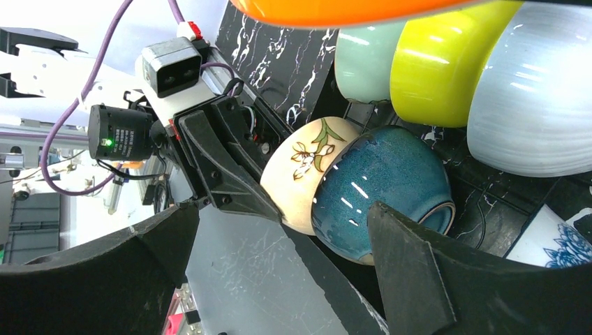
| dist the spot at [387, 56] to the spot at [240, 185] (cm) | 16 |
| shallower of the spot at [364, 309] and the spot at [26, 250] | spot at [364, 309] |
| Euclidean distance the spot at [139, 192] to the spot at [364, 309] (cm) | 94 |
